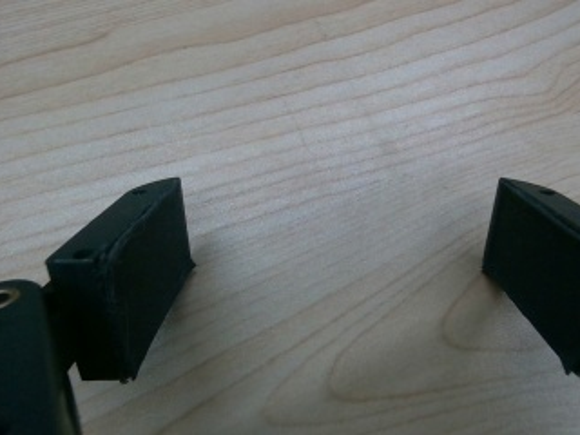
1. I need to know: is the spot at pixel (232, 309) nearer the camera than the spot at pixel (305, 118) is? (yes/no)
yes
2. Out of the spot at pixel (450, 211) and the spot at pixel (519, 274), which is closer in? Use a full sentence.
Of the two, the spot at pixel (450, 211) and the spot at pixel (519, 274), the one nearest the camera is the spot at pixel (519, 274).
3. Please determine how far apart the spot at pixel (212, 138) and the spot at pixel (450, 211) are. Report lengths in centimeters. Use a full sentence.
The spot at pixel (212, 138) and the spot at pixel (450, 211) sit about 7.2 centimeters from each other.
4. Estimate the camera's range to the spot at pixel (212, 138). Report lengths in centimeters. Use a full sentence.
Looking through the camera, the spot at pixel (212, 138) is about 11.9 centimeters away.
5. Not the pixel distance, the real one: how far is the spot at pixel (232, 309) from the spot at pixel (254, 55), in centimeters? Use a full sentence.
From the spot at pixel (232, 309) to the spot at pixel (254, 55) it is 8.4 centimeters.
